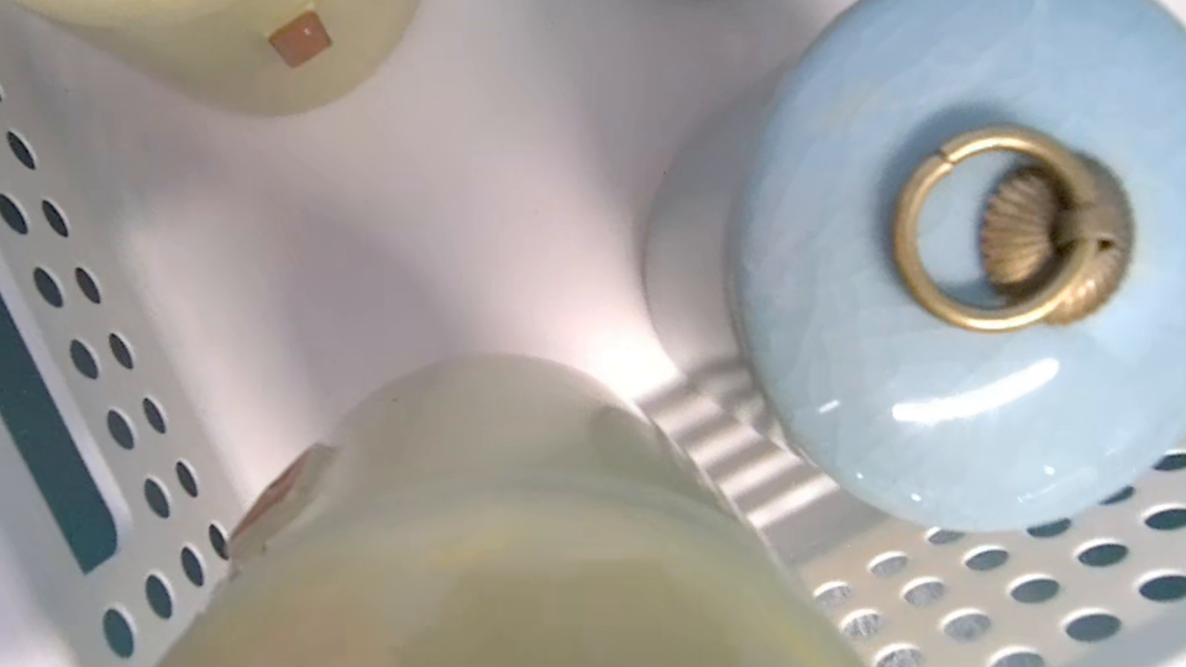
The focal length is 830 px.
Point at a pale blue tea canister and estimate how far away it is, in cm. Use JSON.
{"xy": [951, 241], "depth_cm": 11.1}
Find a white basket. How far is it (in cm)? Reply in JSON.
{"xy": [408, 225], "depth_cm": 19.9}
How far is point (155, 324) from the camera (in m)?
0.20
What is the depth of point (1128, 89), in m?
0.11
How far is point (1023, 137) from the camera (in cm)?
10.8
